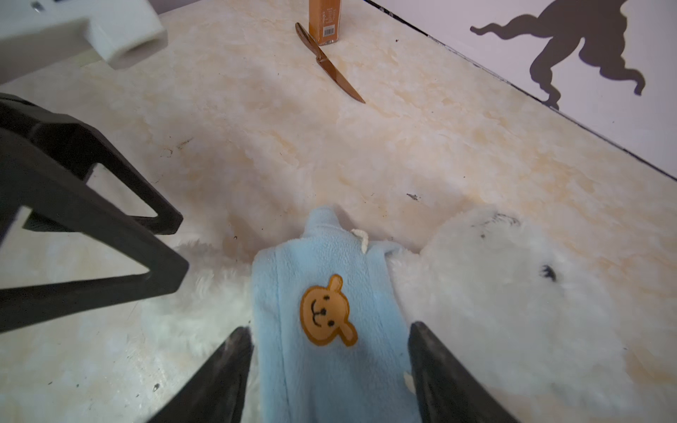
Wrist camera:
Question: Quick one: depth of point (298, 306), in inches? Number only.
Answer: 6.0

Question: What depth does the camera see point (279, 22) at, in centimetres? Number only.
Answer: 44.1

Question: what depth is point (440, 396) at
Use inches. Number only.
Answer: 2.9

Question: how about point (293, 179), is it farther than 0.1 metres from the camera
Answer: yes

